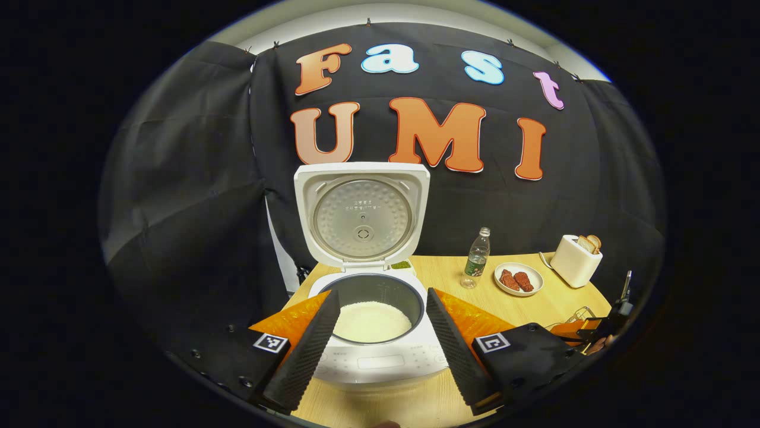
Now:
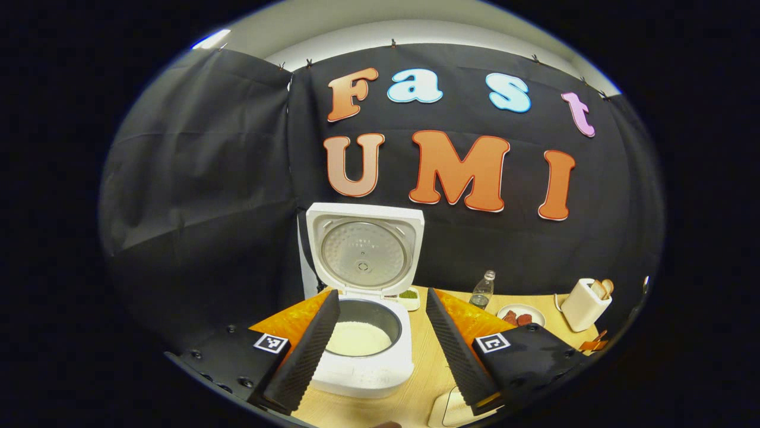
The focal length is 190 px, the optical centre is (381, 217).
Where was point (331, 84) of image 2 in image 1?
[300, 60]
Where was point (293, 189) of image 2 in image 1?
[258, 170]
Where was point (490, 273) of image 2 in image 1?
[485, 230]
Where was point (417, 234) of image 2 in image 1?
[423, 188]
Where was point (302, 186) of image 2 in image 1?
[268, 166]
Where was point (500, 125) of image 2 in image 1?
[475, 94]
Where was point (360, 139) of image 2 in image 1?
[332, 109]
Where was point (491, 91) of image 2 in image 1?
[467, 65]
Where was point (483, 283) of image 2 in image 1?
[478, 241]
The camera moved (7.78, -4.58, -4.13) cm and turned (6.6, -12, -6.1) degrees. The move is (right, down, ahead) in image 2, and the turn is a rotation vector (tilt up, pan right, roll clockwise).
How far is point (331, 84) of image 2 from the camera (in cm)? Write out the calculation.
Same point in image 1: (300, 60)
Lens distortion: too large to triangulate
Depth ≈ 74.9 cm
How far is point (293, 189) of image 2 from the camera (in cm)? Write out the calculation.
Same point in image 1: (258, 170)
Lens distortion: too large to triangulate
Depth ≈ 97.1 cm
